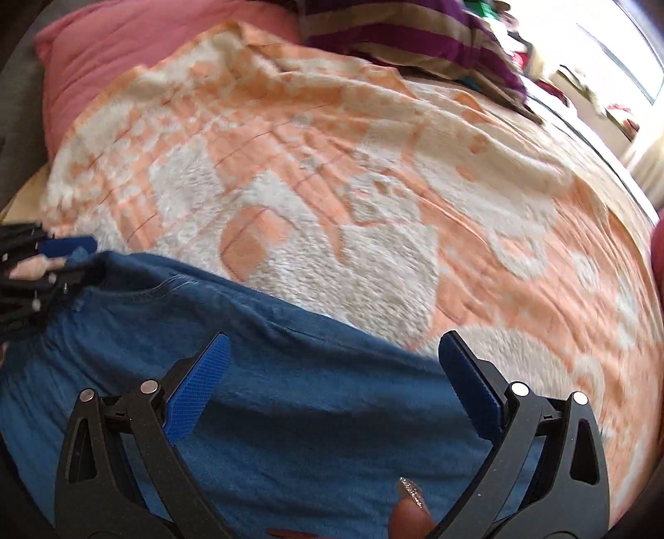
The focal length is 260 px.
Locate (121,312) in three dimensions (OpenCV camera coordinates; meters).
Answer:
(-0.136, 0.031, 0.122)

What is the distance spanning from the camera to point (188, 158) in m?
0.208

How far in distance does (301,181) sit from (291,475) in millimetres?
204

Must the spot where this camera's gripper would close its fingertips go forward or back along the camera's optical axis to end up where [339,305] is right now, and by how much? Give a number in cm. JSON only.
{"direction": "forward", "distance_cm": 2.5}

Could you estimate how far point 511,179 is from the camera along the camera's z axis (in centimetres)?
22.5

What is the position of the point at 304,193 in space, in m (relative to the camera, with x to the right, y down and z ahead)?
(-0.021, -0.056, 0.194)

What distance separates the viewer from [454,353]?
0.089 m

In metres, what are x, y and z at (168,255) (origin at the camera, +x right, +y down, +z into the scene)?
(-0.119, -0.007, 0.159)

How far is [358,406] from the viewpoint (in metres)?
0.112

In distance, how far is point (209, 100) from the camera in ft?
0.815

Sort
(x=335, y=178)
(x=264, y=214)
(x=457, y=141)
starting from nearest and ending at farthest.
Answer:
(x=264, y=214), (x=335, y=178), (x=457, y=141)

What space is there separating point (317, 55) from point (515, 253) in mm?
341

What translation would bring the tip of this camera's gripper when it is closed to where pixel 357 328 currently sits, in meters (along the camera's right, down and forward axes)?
(0.013, -0.001, 0.010)

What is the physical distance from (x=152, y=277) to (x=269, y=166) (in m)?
0.132

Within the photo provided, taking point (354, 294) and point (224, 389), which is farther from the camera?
point (354, 294)

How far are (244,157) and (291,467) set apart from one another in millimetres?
239

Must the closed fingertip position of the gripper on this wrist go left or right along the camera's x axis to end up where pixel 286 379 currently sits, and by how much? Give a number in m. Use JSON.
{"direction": "left", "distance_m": 0.024}

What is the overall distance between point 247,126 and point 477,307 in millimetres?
273

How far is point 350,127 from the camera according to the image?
238 millimetres

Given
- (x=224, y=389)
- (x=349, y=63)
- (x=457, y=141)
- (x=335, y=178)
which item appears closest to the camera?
(x=224, y=389)

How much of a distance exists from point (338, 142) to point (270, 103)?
0.111m

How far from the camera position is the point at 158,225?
0.557 ft

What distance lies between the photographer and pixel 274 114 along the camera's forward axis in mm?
247

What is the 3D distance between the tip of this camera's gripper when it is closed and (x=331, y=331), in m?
0.003

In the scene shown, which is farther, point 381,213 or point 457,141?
point 457,141

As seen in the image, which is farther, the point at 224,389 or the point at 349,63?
the point at 349,63

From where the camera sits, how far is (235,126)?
0.234 meters
